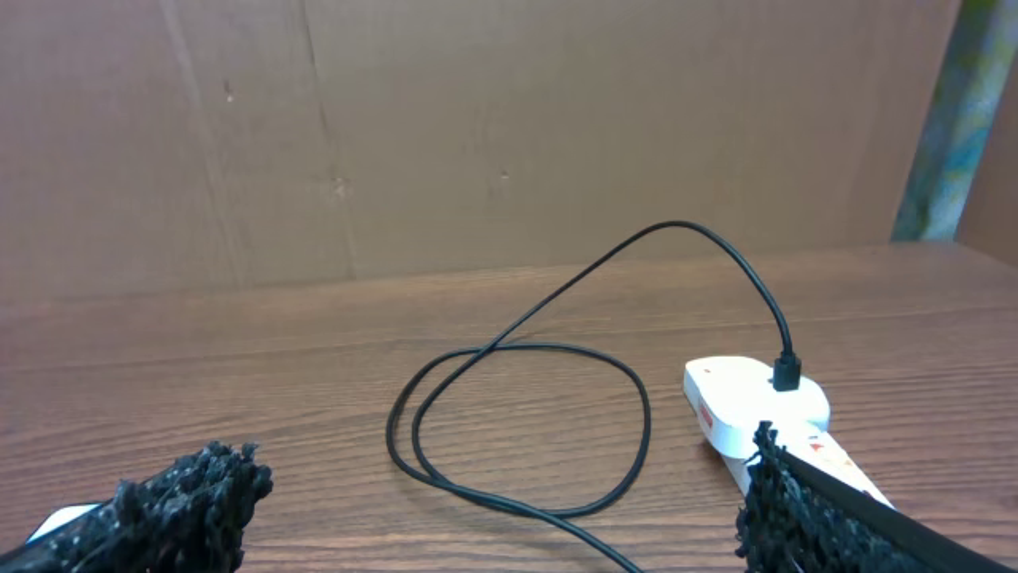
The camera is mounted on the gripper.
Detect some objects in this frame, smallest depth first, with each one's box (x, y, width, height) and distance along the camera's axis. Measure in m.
white plastic object: [684, 357, 146, 101], 0.312 m
white power strip: [684, 357, 207, 149], 0.312 m

